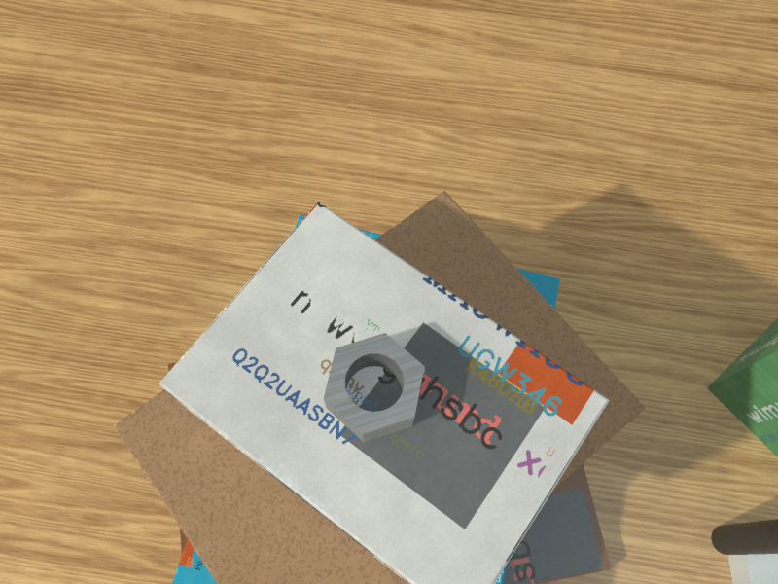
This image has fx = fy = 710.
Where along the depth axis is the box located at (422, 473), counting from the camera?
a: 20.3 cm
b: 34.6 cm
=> a
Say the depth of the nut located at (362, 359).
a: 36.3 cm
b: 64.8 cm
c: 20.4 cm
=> c
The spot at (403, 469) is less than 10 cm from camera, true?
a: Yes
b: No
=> b
